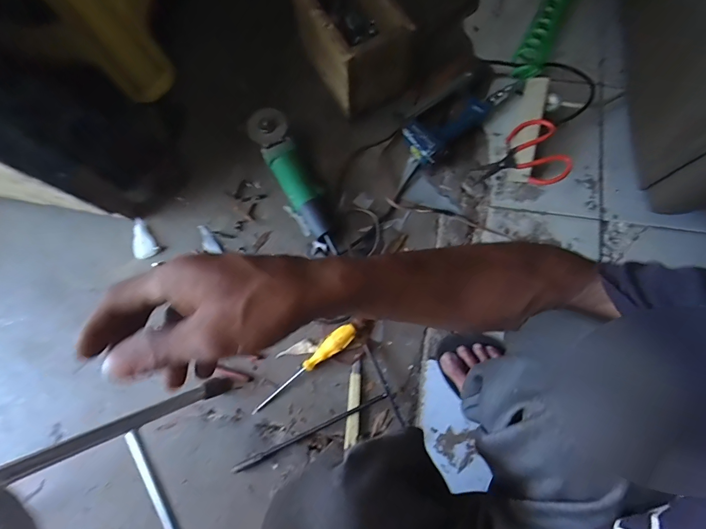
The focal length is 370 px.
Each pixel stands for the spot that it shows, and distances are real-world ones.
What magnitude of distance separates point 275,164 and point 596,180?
0.614m

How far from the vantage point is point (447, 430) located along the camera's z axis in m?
0.605

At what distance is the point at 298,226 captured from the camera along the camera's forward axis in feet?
2.327

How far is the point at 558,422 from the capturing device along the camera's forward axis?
21.0cm

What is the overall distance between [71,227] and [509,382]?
32.22 inches

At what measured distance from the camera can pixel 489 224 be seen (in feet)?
2.232

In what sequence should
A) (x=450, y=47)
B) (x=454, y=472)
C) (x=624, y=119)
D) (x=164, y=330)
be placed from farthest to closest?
(x=450, y=47), (x=624, y=119), (x=454, y=472), (x=164, y=330)

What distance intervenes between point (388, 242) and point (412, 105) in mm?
291

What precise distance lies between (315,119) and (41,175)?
0.472 m

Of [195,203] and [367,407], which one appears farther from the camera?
[195,203]

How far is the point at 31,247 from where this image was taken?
72.1 cm

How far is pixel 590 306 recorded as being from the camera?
10.83 inches

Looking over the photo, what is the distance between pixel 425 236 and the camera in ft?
2.285

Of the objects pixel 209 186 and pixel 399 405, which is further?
pixel 209 186

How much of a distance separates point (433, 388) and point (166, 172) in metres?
0.653

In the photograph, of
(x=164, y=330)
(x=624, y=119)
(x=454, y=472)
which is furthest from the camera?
(x=624, y=119)

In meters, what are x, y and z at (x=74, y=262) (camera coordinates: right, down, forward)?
(-0.533, -0.004, 0.718)

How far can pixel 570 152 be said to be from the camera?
69.1 cm

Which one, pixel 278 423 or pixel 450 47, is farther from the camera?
pixel 450 47

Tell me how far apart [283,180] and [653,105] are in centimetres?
66.5

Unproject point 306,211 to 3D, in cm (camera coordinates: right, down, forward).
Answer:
(-8.4, -9.7, 66.8)

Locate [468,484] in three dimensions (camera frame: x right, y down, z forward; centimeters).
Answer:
(18.5, 35.2, 58.3)

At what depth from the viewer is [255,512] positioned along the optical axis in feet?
1.970
